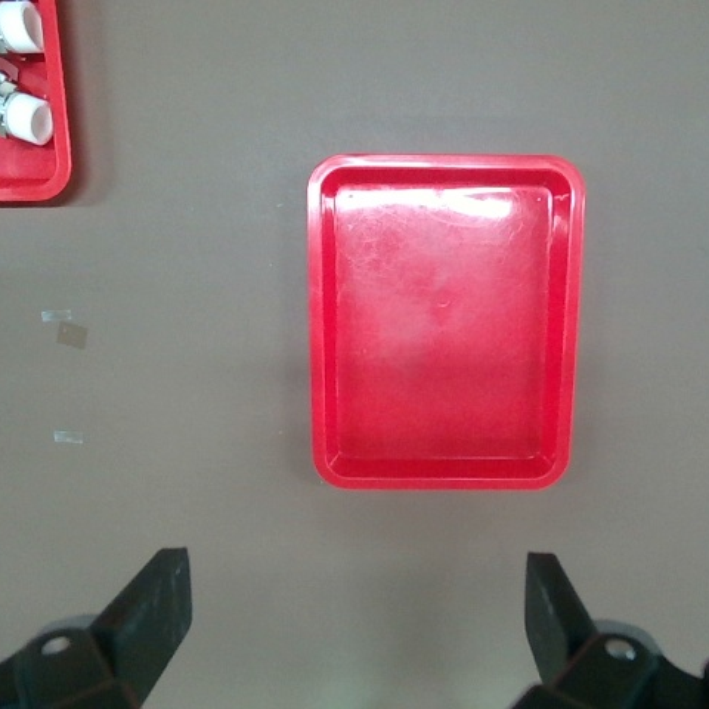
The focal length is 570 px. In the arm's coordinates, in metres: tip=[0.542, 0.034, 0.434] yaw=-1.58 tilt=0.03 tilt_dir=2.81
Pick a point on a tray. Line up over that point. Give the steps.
Tray: pixel (445, 257)
Spot straight below the gripper: (390, 354)
Error right in the picture ~ 0.057 m
Error up in the picture ~ 0.099 m
Picture right, in the arm's axes = (cos(yaw), sin(yaw)) = (cos(-1.58), sin(-1.58)) = (-0.009, -1.000)
Picture up, in the arm's axes = (-sin(yaw), cos(yaw)) = (1.000, -0.009)
Move = error right * picture right + error up * picture up = 0.057 * (-0.009, -1.000) + 0.099 * (1.000, -0.009) = (0.098, -0.058) m
Target = tip + move = (0.542, 0.034) + (0.098, -0.058) = (0.640, -0.024) m
Length of the move = sqrt(0.098**2 + (-0.058)**2) = 0.114 m
Lined up before moving (within 0.02 m)? 0.114 >= 0.02, so no
